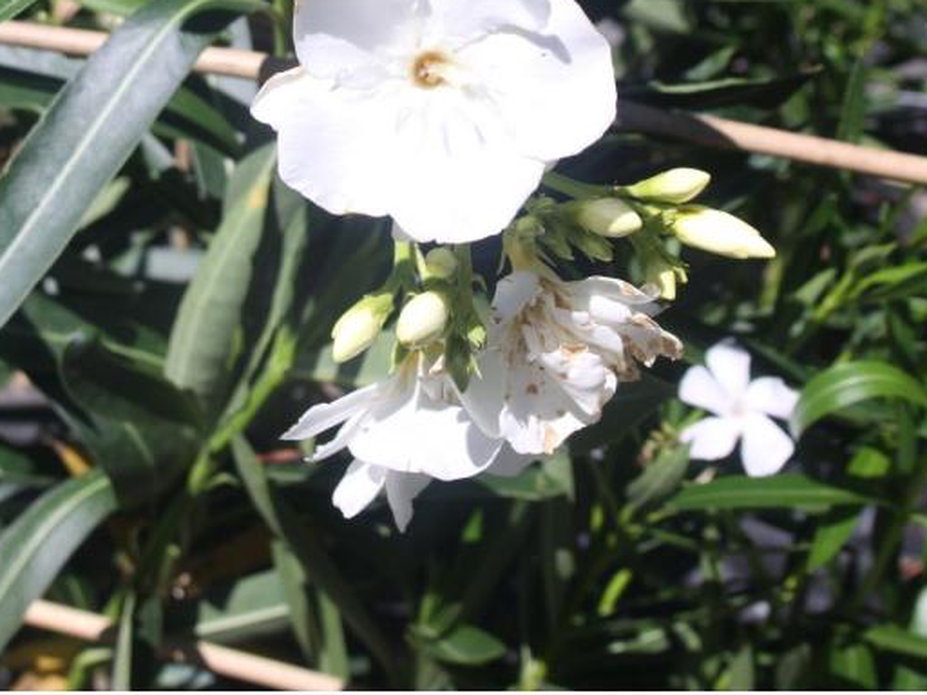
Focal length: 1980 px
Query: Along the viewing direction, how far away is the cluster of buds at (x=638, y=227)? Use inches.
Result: 12.7 inches
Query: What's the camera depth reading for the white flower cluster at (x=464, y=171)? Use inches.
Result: 12.1 inches
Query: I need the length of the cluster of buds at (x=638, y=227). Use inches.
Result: 1.7 inches
